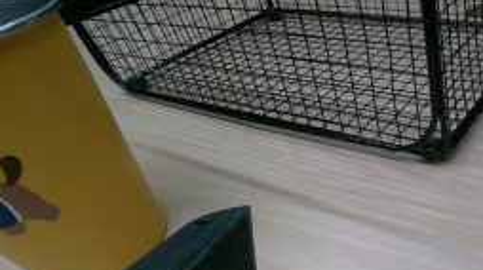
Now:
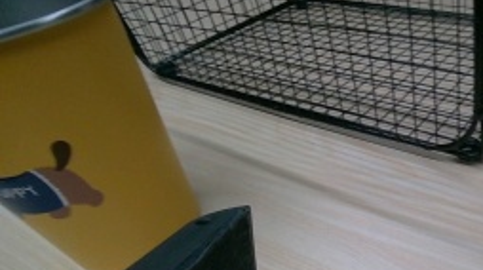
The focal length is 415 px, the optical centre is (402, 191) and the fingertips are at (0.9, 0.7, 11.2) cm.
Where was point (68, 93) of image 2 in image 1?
[15, 107]
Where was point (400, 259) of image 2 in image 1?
[364, 259]
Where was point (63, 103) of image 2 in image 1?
[10, 118]
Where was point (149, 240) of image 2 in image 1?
[117, 254]
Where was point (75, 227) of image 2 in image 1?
[32, 243]
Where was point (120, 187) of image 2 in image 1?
[79, 201]
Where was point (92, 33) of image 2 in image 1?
[37, 47]
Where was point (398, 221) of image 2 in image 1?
[363, 222]
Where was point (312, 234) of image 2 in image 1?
[279, 240]
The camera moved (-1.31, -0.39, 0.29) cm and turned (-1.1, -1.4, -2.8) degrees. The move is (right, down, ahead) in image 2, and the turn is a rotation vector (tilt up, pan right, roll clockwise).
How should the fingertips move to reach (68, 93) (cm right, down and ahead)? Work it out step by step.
Match in image 1: (15, 107)
Lens distortion: small
Corrected for the turn = (15, 107) rotated by (1.1, 1.4, 2.8) degrees = (37, 82)
Parallax in x = 37 - 68 = -31 px
Pixels from centre = 37 - 402 = -365 px
Depth = (focal length * move right - pixels from centre * move ahead) / parallax = (415 * (-1.31) - (-365) * 0.29) / (-31) = (-543.65 - (-105.85)) / (-31) = -437.8 / (-31) = 14.1 cm
Right of the camera ~ -11.5 cm
Down from the camera ~ -3.4 cm
From the fingertips = (right, down, depth) - fingertips = (-11.5, -3.4, 14.1) - (0.9, 0.7, 11.2) = (-12.4, -4.1, 2.9) cm
Is that point where the fingertips would close? no
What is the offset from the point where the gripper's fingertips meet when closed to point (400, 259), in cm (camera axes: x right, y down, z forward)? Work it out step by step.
Match in image 1: (364, 259)
Lens distortion: small
Corrected for the turn = (364, 259) rotated by (1.1, 1.4, 2.8) degrees = (371, 249)
Parallax in x = 371 - 400 = -29 px
Pixels from centre = 371 - 402 = -31 px
Depth = (focal length * move right - pixels from centre * move ahead) / parallax = (415 * (-1.31) - (-31) * 0.29) / (-29) = (-543.65 - (-8.99)) / (-29) = -534.66 / (-29) = 18.4 cm
Right of the camera = (x - centre x) * depth / focal length = (400 - 402) * 18.4 / 415 = -0.1 cm
Down from the camera = (y - centre y) * depth / focal length = (259 - 191) * 18.4 / 415 = 3.0 cm
From the fingertips = (right, down, depth) - fingertips = (-0.1, 3.0, 18.4) - (0.9, 0.7, 11.2) = (-1.0, 2.3, 7.2) cm
Is that point where the fingertips would close? no
